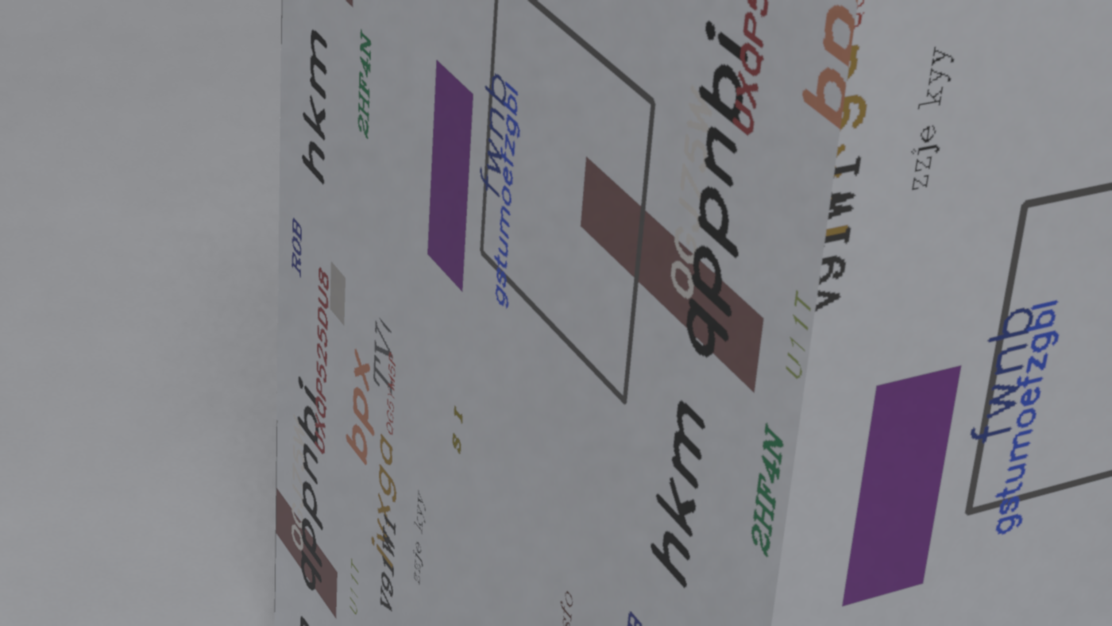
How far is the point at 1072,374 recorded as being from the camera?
0.999 ft

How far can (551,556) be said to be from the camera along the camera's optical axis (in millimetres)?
354

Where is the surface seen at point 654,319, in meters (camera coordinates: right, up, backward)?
(0.012, -0.001, -0.313)

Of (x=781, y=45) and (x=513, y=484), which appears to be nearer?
(x=781, y=45)

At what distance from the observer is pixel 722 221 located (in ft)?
0.962

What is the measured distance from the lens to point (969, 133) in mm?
276

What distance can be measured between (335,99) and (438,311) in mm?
43

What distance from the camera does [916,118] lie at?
271mm

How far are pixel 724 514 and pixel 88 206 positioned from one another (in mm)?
354

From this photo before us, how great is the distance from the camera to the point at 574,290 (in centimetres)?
33.1

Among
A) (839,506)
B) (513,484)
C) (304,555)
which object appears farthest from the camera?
(304,555)

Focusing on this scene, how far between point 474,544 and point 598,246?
73 mm

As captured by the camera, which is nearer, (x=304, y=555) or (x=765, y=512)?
(x=765, y=512)

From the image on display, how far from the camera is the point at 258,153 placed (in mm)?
659

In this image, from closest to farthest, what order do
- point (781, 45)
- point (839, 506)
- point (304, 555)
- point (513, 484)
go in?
point (781, 45) → point (839, 506) → point (513, 484) → point (304, 555)

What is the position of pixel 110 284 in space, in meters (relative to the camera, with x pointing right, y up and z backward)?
(-0.106, 0.007, -0.596)

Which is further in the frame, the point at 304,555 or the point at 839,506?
the point at 304,555

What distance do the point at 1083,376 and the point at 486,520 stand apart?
0.103 metres

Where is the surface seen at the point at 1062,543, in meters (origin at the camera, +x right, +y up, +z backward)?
(0.065, -0.030, -0.320)

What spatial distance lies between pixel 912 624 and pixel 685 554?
3.0 centimetres

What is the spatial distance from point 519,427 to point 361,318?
5.6 centimetres

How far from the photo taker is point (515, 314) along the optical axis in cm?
35.0

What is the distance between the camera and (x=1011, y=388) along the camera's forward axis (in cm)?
30.0
